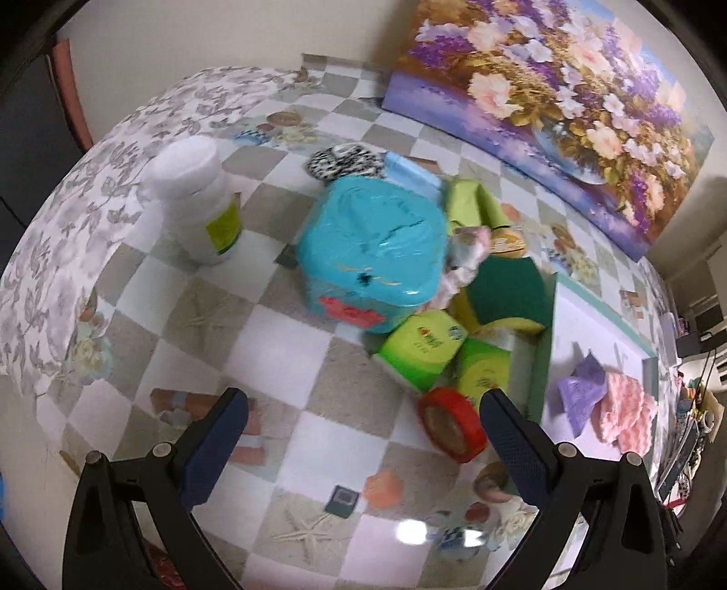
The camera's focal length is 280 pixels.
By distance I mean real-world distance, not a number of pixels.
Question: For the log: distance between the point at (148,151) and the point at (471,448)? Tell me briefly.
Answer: Estimated: 50.7 centimetres.

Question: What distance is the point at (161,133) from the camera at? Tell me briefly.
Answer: It's about 27.9 centimetres away.

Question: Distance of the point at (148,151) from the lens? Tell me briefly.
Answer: Looks like 26.2 centimetres.

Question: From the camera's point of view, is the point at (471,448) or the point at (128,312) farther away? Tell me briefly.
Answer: My answer is the point at (128,312).

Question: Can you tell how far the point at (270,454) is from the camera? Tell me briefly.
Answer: Depth: 17.4 centimetres.

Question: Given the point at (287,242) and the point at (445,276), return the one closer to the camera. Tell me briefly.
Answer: The point at (445,276) is nearer.

